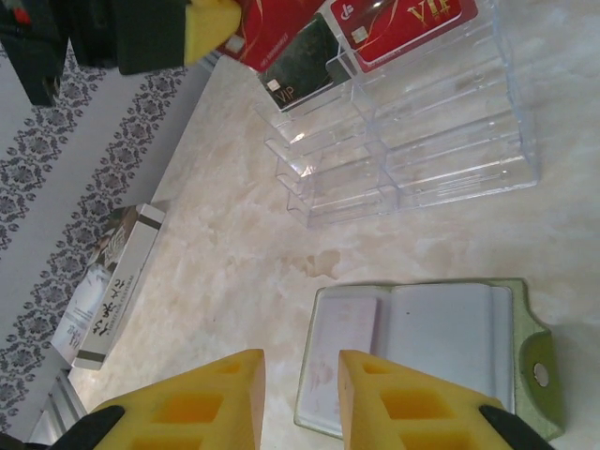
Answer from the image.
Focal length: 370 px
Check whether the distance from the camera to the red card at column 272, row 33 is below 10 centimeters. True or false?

False

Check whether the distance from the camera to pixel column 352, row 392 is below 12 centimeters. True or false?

True

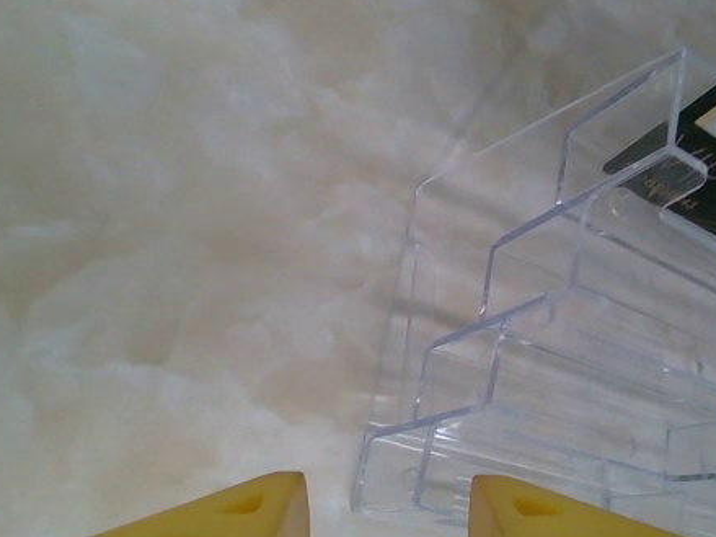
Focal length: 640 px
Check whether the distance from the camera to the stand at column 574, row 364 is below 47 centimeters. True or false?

True

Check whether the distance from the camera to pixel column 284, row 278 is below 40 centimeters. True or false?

True

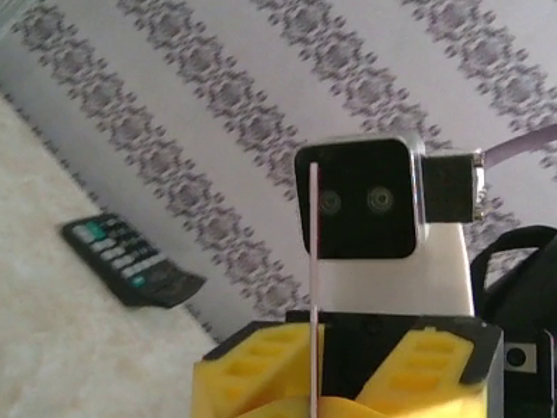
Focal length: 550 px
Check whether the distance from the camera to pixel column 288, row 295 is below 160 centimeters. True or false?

True

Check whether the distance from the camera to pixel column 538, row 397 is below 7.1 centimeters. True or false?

False

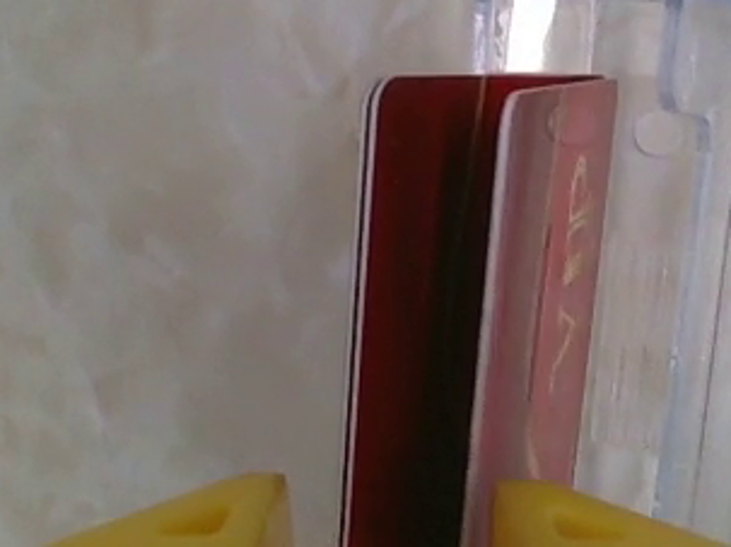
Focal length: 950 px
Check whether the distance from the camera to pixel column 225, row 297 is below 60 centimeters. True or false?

True

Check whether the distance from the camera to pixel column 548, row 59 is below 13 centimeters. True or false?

False

